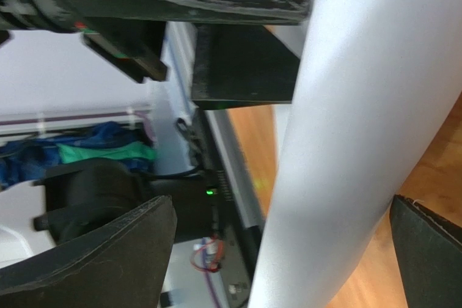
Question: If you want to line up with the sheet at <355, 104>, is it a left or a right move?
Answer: right

